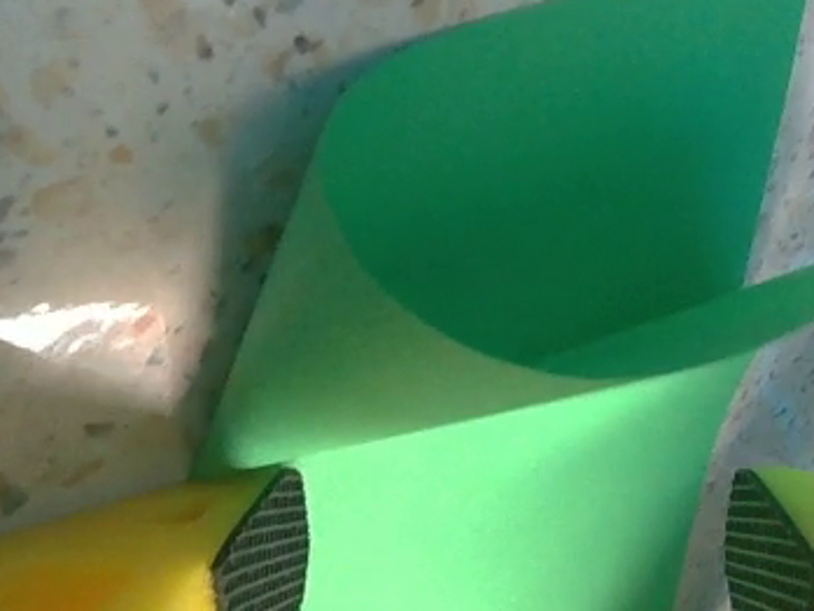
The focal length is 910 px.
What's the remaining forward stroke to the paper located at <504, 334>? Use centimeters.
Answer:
2.0 cm more.
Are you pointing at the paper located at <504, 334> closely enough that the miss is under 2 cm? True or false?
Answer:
true
